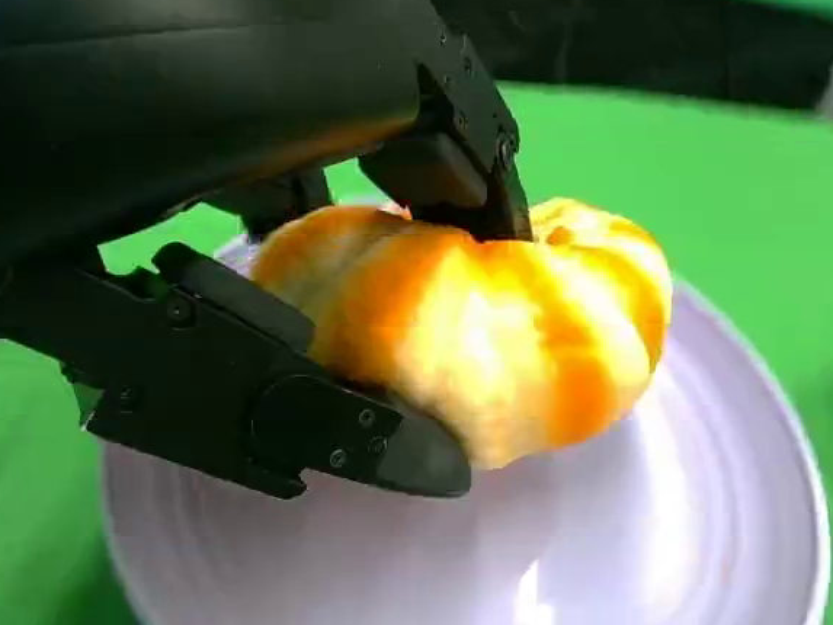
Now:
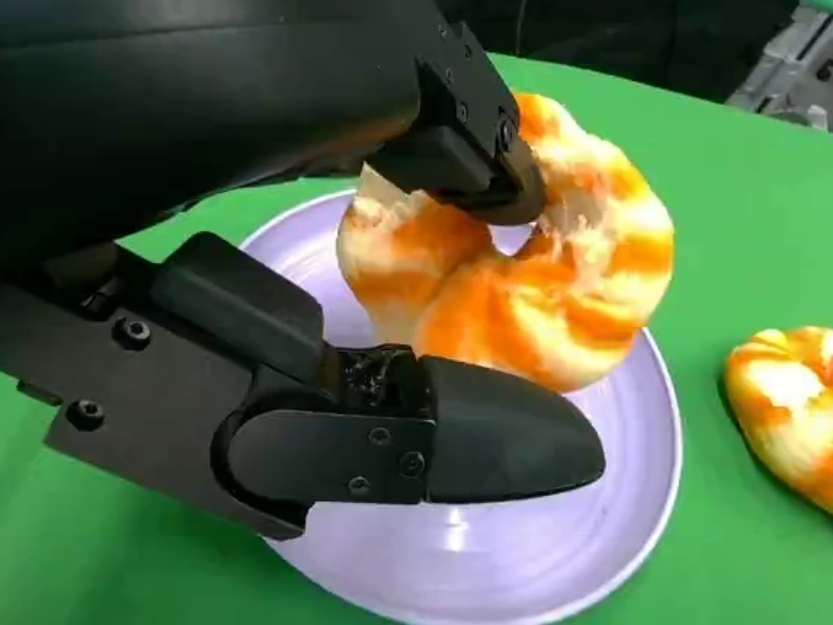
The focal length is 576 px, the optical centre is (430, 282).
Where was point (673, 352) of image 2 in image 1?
[782, 374]
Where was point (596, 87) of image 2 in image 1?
[645, 113]
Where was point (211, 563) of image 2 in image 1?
out of view
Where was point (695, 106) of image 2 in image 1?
[762, 124]
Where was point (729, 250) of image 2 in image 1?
out of view
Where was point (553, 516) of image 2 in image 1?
[637, 594]
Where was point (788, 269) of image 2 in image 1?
out of view
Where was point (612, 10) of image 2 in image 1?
[656, 60]
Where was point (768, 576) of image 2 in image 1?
out of view
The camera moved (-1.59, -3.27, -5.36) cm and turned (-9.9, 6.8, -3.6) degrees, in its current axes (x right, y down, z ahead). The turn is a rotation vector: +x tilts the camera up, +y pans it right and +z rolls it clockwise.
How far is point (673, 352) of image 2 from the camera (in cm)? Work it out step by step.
Match in image 1: (782, 374)
Lens distortion: small
Corrected for the turn = (782, 374) rotated by (9.9, -6.8, 3.6) degrees = (687, 289)
Shift in y = 289 - 352 = -63 px
Pixels from centre = 289 - 282 = 7 px
Depth = (focal length · move down - pixels from centre · move ahead) / shift = (576 · (-3.27) - 7 · (-5.36)) / (-63) = (-1883.52 - (-37.52)) / (-63) = -1846 / (-63) = 29.3 cm
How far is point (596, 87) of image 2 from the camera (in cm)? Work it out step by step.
Match in image 1: (645, 113)
Lens distortion: small
Corrected for the turn = (645, 113) rotated by (9.9, -6.8, 3.6) degrees = (595, 20)
Shift in y = 20 - 87 = -67 px
Pixels from centre = 20 - 282 = -262 px
Depth = (focal length · move down - pixels from centre · move ahead) / shift = (576 · (-3.27) - (-262) · (-5.36)) / (-67) = (-1883.52 - 1404.32) / (-67) = -3287.84 / (-67) = 49.1 cm
